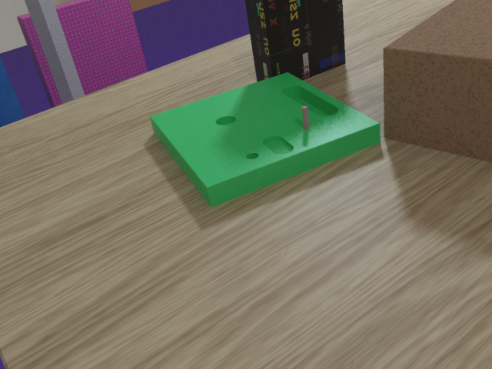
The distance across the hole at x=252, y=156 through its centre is 1 centimeter.
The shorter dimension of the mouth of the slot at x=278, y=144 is 2 centimeters.
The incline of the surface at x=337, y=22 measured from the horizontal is 90°.
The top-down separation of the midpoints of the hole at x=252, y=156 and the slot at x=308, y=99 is 12 centimeters.
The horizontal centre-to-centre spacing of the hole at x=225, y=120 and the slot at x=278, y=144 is 8 centimeters.
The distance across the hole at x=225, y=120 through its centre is 2 centimeters.
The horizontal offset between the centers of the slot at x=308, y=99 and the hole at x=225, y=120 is 9 centimeters.
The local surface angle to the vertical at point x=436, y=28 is 90°.
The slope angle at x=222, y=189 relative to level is 90°.
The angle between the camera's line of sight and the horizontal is 32°.
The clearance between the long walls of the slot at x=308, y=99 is 2 centimeters.
